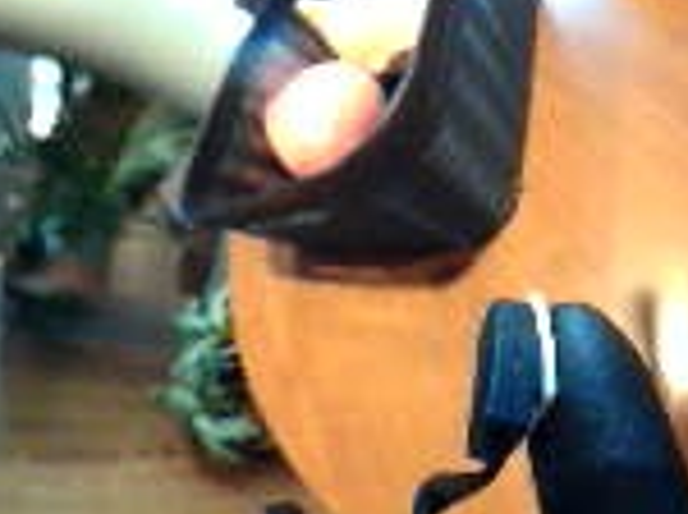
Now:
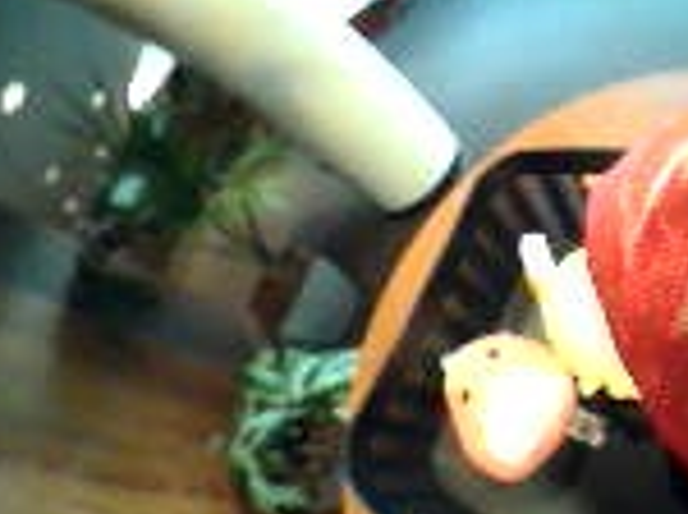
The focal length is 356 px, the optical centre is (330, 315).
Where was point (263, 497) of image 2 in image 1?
[211, 435]
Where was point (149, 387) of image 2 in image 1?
[92, 378]
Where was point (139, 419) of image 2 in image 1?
[85, 404]
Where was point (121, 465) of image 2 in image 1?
[69, 443]
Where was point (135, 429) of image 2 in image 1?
[81, 411]
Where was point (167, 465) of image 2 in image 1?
[117, 436]
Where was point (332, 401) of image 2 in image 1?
hidden
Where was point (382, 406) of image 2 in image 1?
[211, 170]
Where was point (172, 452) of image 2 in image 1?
[121, 424]
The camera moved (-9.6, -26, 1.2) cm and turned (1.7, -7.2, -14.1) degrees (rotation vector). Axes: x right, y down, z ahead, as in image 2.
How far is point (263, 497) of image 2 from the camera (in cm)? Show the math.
Same point in image 1: (211, 435)
Lens distortion: too large to triangulate
Depth by eye ≈ 101.2 cm
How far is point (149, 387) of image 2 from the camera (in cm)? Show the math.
Same point in image 1: (92, 378)
Lens distortion: too large to triangulate
Depth by eye ≈ 154.4 cm
